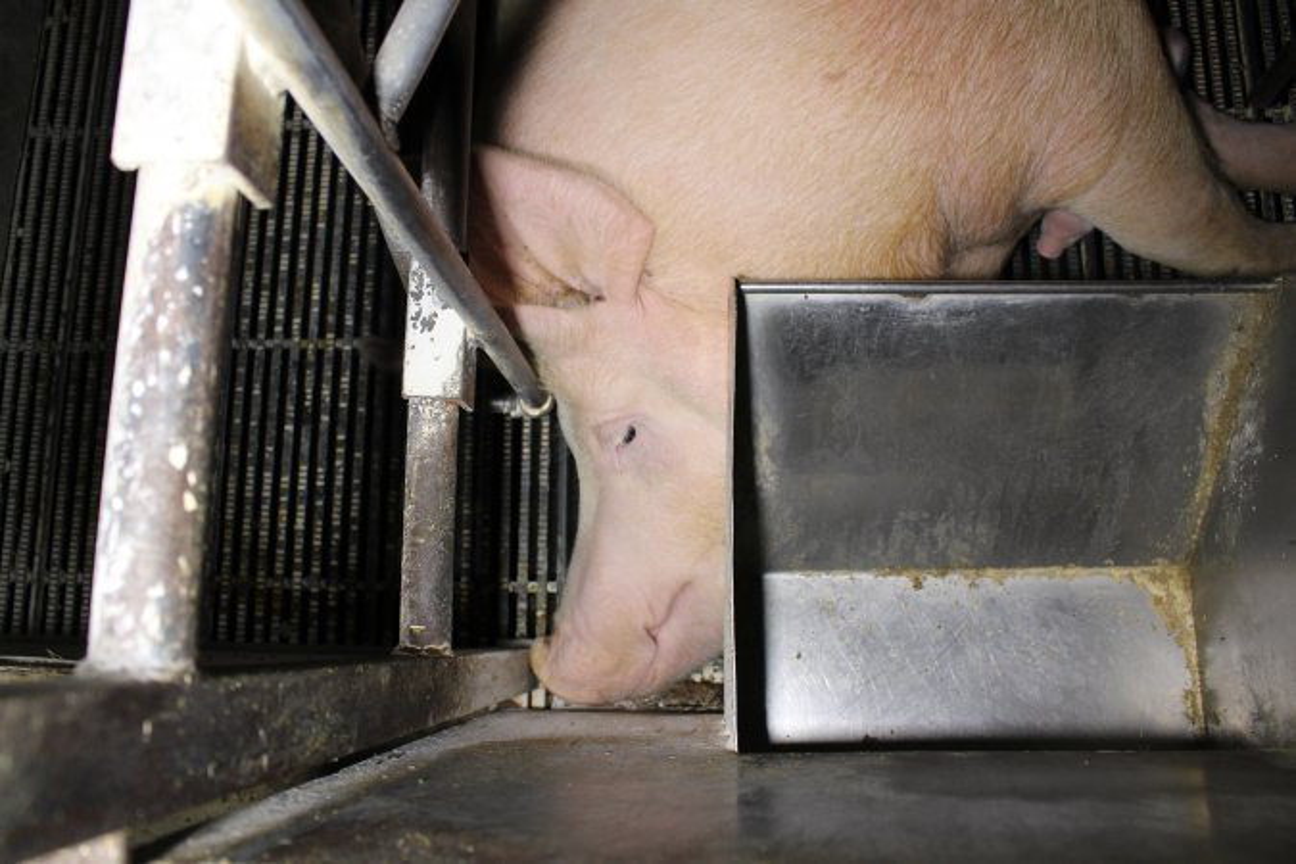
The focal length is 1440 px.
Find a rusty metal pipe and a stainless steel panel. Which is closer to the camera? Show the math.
Rusty metal pipe: at (162, 423), depth ≈ 65.2 cm
Stainless steel panel: at (982, 425), depth ≈ 104.3 cm
Comparison: 65.2 < 104.3
Answer: rusty metal pipe
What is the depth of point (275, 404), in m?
1.352
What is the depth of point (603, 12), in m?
1.073
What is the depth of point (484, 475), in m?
1.337
